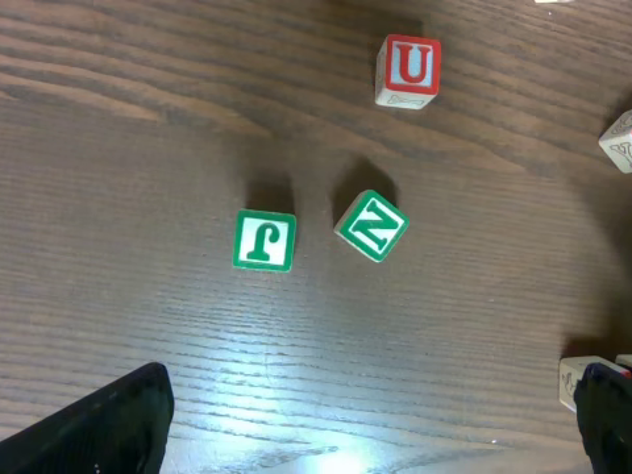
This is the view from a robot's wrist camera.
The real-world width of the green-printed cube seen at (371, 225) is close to 1.2 in.
